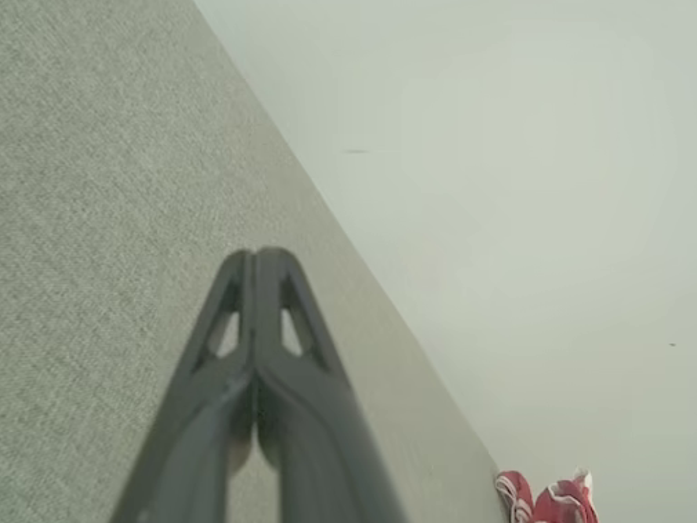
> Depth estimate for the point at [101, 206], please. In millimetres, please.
~222 mm
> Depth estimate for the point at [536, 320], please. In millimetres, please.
~797 mm
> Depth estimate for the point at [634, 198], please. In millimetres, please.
~701 mm
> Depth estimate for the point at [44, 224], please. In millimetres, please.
~193 mm
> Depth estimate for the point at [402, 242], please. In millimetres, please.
~725 mm
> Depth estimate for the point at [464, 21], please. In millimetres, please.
~589 mm
